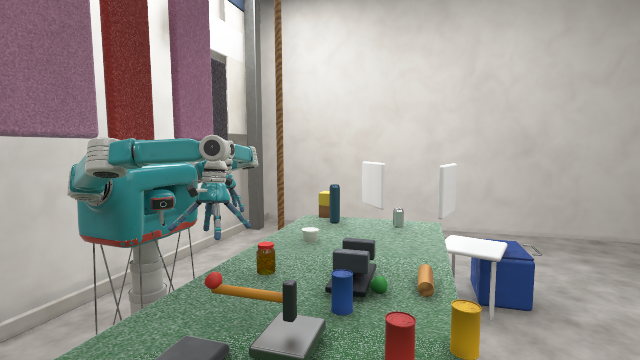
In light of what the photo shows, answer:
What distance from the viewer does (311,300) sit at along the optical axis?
1.106 meters

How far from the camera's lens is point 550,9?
439.6 centimetres

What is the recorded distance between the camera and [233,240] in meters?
4.541

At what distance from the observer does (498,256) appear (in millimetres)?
2343

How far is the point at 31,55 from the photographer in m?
1.222

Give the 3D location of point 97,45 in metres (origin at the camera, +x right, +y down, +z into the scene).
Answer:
(-1.943, -1.175, 2.902)

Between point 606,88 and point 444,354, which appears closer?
point 444,354

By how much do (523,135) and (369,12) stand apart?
2.877m

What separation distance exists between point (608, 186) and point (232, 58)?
5.356 meters

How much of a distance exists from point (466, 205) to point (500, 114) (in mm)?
1375

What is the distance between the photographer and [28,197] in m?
2.422

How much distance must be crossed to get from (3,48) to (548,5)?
556.5cm

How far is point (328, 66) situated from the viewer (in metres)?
5.343

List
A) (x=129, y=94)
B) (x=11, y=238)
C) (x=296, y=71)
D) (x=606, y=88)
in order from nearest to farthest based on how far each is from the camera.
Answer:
(x=129, y=94)
(x=11, y=238)
(x=606, y=88)
(x=296, y=71)

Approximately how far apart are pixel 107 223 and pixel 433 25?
499.1 centimetres

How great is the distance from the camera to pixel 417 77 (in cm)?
496.2

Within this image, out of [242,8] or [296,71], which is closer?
[242,8]

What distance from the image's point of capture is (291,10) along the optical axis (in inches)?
214.08

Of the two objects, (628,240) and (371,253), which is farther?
(628,240)

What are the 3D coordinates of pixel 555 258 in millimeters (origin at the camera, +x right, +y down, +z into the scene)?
(2664, 888, 3759)

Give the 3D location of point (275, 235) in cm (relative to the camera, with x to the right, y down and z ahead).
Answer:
(-25.8, 32.2, 193.0)

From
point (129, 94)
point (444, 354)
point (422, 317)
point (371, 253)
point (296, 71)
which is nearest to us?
point (444, 354)

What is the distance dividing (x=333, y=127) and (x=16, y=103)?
4.464 m
